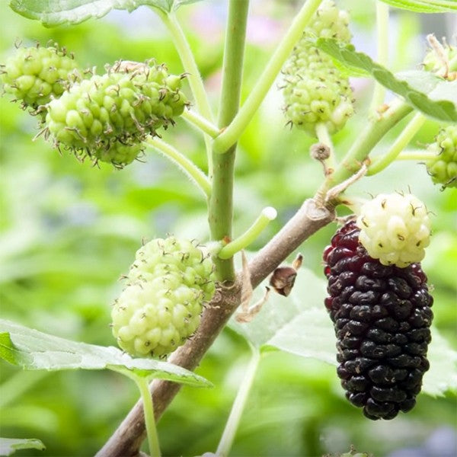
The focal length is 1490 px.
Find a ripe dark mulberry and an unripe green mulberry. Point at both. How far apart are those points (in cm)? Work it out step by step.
Ripe dark mulberry: pixel (377, 326), depth: about 20.9 cm
Unripe green mulberry: pixel (114, 108), depth: about 19.3 cm
Difference in the image plane: about 4.6 cm
Depth difference = 20.9 - 19.3 = 1.6 cm
Straight-line distance = sqrt(difference in the image plane^2 + depth difference^2) = sqrt(4.6^2 + 1.6^2) = 4.9 cm
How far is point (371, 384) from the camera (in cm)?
21.1
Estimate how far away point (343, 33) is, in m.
0.232
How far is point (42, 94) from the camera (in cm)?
20.8
